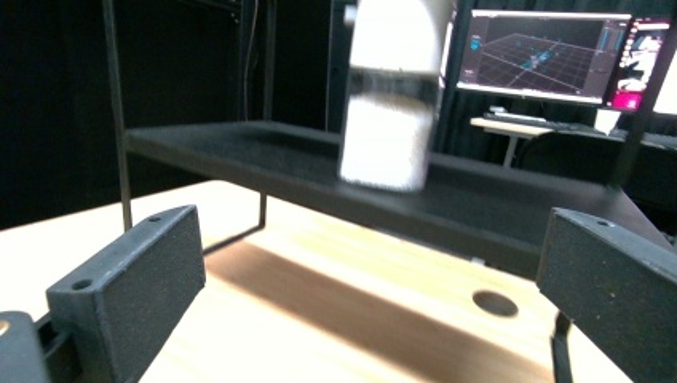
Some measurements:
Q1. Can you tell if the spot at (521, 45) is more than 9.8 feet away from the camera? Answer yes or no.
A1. No

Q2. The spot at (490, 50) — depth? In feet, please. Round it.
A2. Approx. 5 feet

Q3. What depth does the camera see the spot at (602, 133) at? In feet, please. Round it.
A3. Approx. 4 feet

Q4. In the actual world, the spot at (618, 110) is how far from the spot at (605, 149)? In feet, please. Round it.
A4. Approx. 2 feet

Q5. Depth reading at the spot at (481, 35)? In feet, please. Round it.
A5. Approx. 5 feet

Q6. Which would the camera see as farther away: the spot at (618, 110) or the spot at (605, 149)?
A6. The spot at (618, 110)

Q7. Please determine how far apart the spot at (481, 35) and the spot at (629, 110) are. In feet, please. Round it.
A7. Approx. 2 feet

